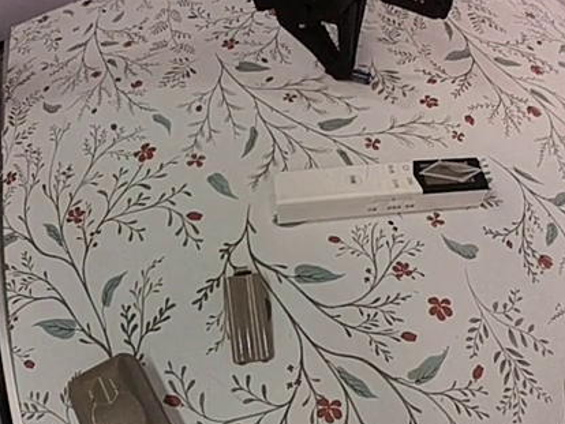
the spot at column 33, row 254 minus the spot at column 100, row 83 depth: -116 mm
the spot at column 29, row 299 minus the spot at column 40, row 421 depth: 52 mm
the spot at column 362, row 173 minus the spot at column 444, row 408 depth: 71 mm
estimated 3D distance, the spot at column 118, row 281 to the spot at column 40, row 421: 109 mm
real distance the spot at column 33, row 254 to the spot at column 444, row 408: 303 mm
